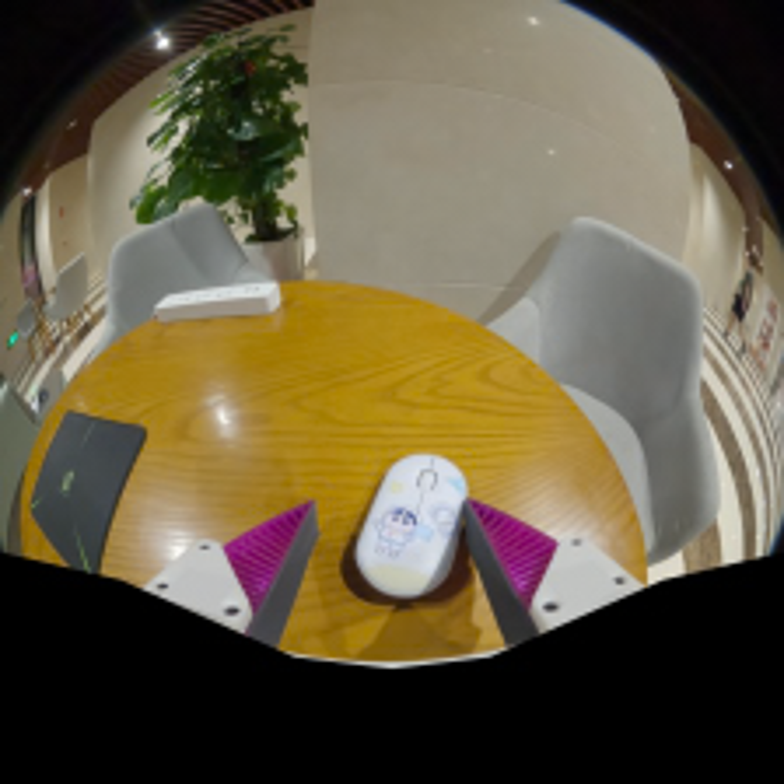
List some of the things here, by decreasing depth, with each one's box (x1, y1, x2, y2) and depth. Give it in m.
gray chair: [91, 203, 270, 357], 0.814 m
white power strip: [154, 284, 280, 322], 0.380 m

